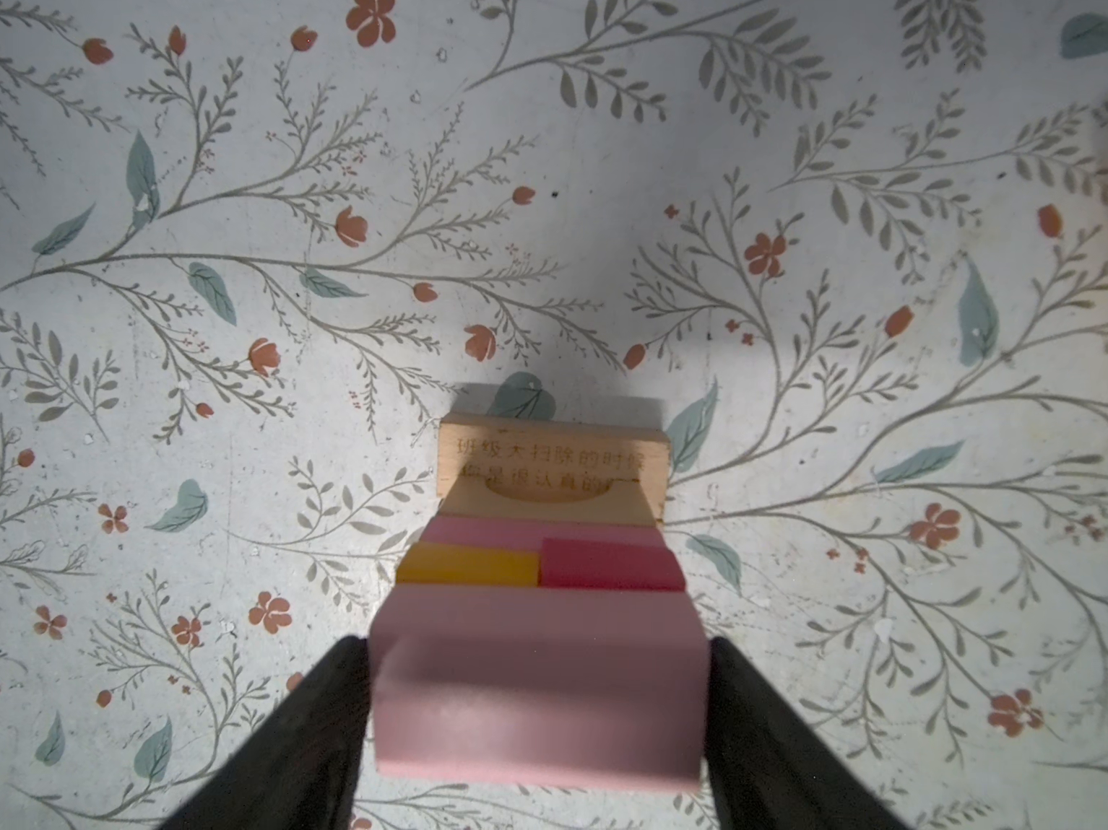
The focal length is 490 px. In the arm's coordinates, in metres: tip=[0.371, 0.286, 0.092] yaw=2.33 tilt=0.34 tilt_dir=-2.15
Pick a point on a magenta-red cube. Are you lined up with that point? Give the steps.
Magenta-red cube: pixel (609, 564)
Where the gripper would land: (530, 663)
Error right in the image: about 0.016 m
Error up in the image: about 0.014 m
Image right, in the arm's axes = (cos(yaw), sin(yaw)) = (cos(2.33), sin(2.33)) = (-0.688, 0.725)
Image up, in the arm's axes = (-sin(yaw), cos(yaw)) = (-0.725, -0.688)
Move = error right * image right + error up * image up = 0.016 * (-0.688, 0.725) + 0.014 * (-0.725, -0.688) = (-0.021, 0.002) m
Goal = tip + move = (0.371, 0.286) + (-0.021, 0.002) = (0.350, 0.288) m
Length of the move = sqrt((-0.021)^2 + 0.002^2) = 0.021 m
Lined up (within 0.02 m)? 0.021 >= 0.02, so no
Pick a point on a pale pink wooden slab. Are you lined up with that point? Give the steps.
Pale pink wooden slab: pixel (539, 684)
Where the gripper would land: (530, 663)
Error right in the image: about 0.003 m
Error up in the image: about 0.004 m
Image right, in the arm's axes = (cos(yaw), sin(yaw)) = (cos(2.33), sin(2.33)) = (-0.688, 0.725)
Image up, in the arm's axes = (-sin(yaw), cos(yaw)) = (-0.725, -0.688)
Move = error right * image right + error up * image up = 0.003 * (-0.688, 0.725) + 0.004 * (-0.725, -0.688) = (-0.005, -0.001) m
Goal = tip + move = (0.371, 0.286) + (-0.005, -0.001) = (0.366, 0.285) m
Length of the move = sqrt((-0.005)^2 + (-0.001)^2) = 0.005 m
Lined up (within 0.02 m)? 0.005 < 0.02, so yes
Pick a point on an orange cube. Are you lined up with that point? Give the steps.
Orange cube: pixel (466, 565)
Where the gripper would land: (530, 663)
Error right in the image: about -0.014 m
Error up in the image: about 0.013 m
Image right, in the arm's axes = (cos(yaw), sin(yaw)) = (cos(2.33), sin(2.33)) = (-0.688, 0.725)
Image up, in the arm's axes = (-sin(yaw), cos(yaw)) = (-0.725, -0.688)
Move = error right * image right + error up * image up = -0.014 * (-0.688, 0.725) + 0.013 * (-0.725, -0.688) = (0.000, -0.019) m
Goal = tip + move = (0.371, 0.286) + (0.000, -0.019) = (0.371, 0.267) m
Length of the move = sqrt(0.000^2 + (-0.019)^2) = 0.019 m
Lined up (within 0.02 m)? 0.019 < 0.02, so yes
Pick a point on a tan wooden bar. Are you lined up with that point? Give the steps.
Tan wooden bar: pixel (550, 452)
Where the gripper would land: (530, 663)
Error right in the image: about 0.002 m
Error up in the image: about 0.022 m
Image right, in the arm's axes = (cos(yaw), sin(yaw)) = (cos(2.33), sin(2.33)) = (-0.688, 0.725)
Image up, in the arm's axes = (-sin(yaw), cos(yaw)) = (-0.725, -0.688)
Move = error right * image right + error up * image up = 0.002 * (-0.688, 0.725) + 0.022 * (-0.725, -0.688) = (-0.017, -0.014) m
Goal = tip + move = (0.371, 0.286) + (-0.017, -0.014) = (0.354, 0.272) m
Length of the move = sqrt((-0.017)^2 + (-0.014)^2) = 0.022 m
Lined up (within 0.02 m)? 0.022 >= 0.02, so no
